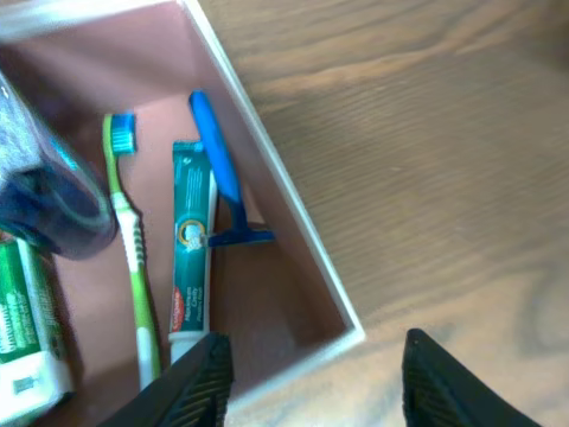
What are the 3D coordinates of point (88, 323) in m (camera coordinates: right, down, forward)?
(-0.108, 0.061, 0.219)

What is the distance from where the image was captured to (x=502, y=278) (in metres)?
0.246

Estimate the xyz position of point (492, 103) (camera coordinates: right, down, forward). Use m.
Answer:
(0.163, -0.086, 0.291)

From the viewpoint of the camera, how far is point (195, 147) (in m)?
0.247

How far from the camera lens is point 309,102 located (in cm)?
27.9

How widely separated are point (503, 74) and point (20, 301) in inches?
14.22

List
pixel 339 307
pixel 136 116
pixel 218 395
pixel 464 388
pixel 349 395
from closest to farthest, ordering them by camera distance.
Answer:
pixel 464 388 → pixel 218 395 → pixel 339 307 → pixel 349 395 → pixel 136 116

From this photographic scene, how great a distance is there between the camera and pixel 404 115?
28.1 cm

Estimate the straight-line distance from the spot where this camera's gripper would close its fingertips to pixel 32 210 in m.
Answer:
0.139

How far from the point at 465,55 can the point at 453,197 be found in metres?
0.129

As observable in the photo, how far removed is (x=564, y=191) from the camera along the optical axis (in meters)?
0.270

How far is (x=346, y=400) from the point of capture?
21.7 cm

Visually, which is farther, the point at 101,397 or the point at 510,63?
the point at 510,63

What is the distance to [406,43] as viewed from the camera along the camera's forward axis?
303 millimetres

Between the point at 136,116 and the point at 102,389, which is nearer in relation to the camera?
the point at 102,389

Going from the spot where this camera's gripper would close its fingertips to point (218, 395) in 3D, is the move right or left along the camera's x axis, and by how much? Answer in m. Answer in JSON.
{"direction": "left", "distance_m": 0.020}

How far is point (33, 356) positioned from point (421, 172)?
25.0cm

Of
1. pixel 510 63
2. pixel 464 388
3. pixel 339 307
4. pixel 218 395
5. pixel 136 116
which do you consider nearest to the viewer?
pixel 464 388

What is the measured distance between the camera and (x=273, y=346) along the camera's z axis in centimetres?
22.2

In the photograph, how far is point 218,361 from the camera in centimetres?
8.9

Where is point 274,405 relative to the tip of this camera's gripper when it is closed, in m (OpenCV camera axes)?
(-0.010, 0.073, 0.119)

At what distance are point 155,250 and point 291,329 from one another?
3.65 inches

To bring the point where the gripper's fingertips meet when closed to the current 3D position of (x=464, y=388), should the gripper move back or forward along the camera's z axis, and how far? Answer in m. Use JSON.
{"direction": "back", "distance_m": 0.027}

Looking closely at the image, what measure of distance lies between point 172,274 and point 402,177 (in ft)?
0.537

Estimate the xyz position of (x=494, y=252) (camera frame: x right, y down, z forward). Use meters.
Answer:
(0.143, 0.026, 0.252)

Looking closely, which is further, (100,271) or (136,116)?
(136,116)

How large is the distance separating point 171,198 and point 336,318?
0.137m
